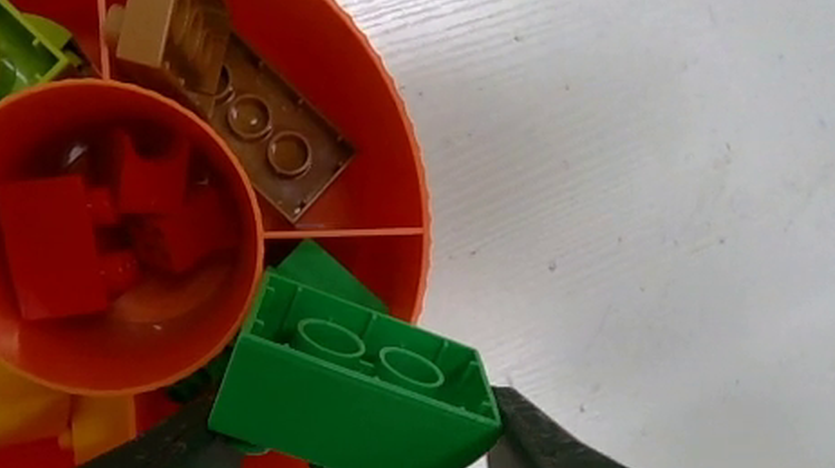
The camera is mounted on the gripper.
| gap fingertips the orange dish at column 367, row 96 | 8.1 centimetres |
| measured depth of the green brick at column 355, row 389 | 11.7 centimetres |
